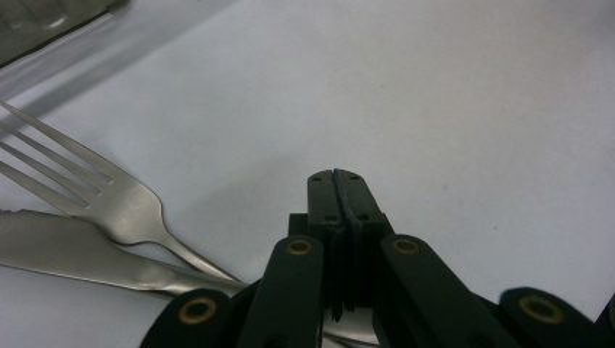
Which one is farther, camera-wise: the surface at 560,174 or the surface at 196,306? surface at 560,174
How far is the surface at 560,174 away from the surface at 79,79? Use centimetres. 22.7
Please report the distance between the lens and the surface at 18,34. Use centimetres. 11.8
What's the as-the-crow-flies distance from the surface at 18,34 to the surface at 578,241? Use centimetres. 25.5
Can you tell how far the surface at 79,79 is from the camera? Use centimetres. 13.0
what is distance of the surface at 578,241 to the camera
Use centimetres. 14.9
